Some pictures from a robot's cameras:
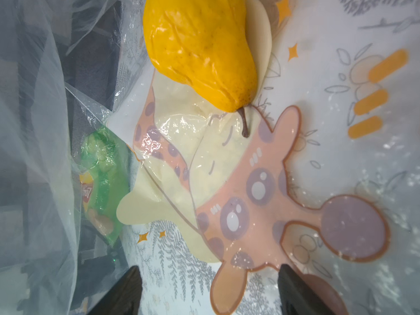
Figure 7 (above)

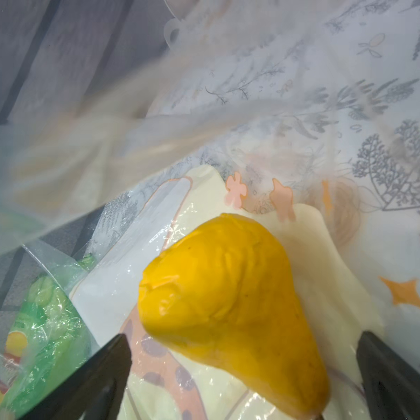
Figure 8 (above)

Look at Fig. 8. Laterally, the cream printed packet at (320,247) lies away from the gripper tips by 41 millimeters right.
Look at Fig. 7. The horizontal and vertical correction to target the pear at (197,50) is 7 millimeters left and 96 millimeters up.
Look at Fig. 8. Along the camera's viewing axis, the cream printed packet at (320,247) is 123 millimeters out.
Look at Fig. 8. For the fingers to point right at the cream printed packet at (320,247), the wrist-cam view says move up.
